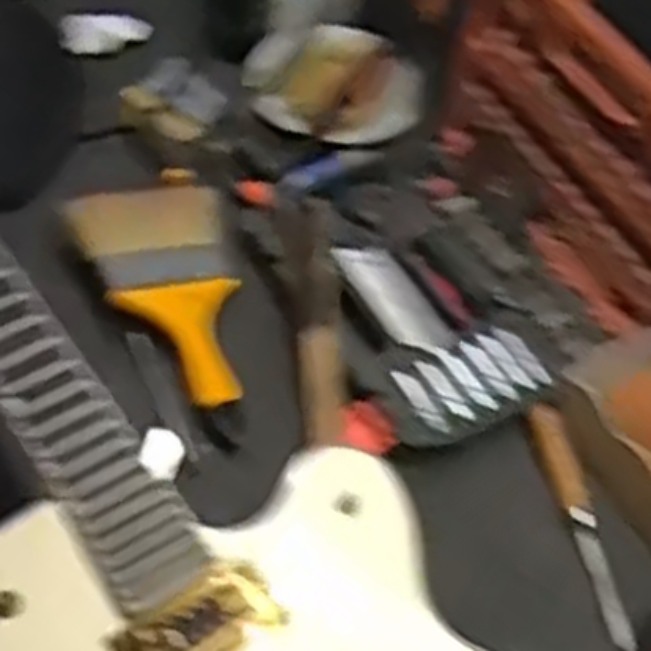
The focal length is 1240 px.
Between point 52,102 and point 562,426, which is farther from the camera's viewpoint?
point 52,102

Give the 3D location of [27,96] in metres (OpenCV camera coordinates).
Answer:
(-0.249, -0.191, 1.027)

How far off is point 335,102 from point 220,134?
0.388 feet

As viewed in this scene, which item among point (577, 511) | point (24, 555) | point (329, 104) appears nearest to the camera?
point (24, 555)

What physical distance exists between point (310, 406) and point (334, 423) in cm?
2.1

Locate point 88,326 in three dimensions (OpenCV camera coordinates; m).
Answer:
(-0.175, 0.001, 0.902)

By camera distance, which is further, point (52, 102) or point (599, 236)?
point (52, 102)

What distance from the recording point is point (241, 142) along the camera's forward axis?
0.99 metres

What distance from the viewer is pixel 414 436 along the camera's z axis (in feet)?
2.87

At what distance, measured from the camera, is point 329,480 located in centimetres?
72.8

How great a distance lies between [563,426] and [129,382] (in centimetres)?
30.8

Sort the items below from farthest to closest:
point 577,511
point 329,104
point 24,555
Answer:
point 329,104
point 577,511
point 24,555

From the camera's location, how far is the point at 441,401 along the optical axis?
0.88 m

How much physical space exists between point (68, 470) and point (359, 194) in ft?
1.24

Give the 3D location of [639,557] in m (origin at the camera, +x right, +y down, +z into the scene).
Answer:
(0.206, 0.154, 0.826)

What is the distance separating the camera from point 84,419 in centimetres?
73.1

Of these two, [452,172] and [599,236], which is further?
[452,172]

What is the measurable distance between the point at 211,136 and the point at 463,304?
261 mm

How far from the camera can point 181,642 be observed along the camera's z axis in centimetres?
66.4

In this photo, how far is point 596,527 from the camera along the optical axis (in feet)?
2.78

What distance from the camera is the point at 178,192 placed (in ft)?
3.21

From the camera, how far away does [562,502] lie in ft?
2.81

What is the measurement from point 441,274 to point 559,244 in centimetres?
9.8
